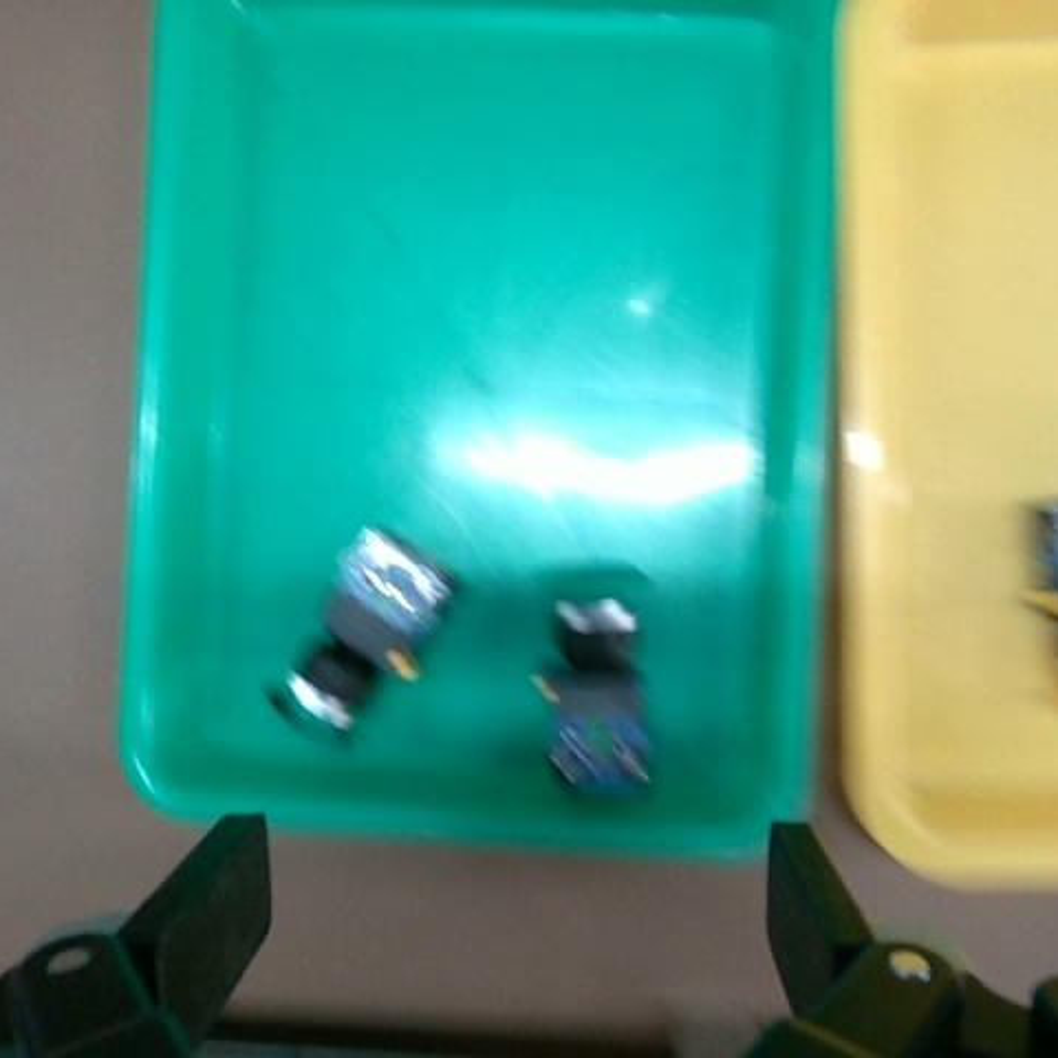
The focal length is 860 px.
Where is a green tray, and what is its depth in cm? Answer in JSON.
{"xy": [492, 285], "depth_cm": 33.2}
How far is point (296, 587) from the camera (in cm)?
33.7
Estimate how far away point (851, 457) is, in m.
0.300
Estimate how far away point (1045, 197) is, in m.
0.322
